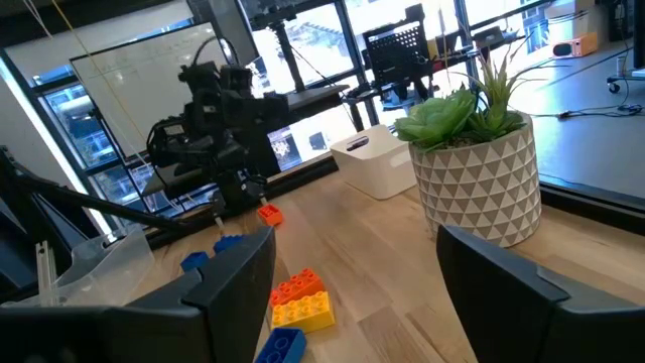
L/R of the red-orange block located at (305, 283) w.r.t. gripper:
left
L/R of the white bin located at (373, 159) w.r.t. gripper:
right
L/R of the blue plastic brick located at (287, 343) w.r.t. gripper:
left
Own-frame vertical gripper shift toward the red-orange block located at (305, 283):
down
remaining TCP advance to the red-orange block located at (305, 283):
223 millimetres
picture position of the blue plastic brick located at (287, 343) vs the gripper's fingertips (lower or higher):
lower
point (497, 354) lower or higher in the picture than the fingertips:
lower
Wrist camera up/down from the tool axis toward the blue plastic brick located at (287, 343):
down
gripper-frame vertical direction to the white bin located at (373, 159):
down
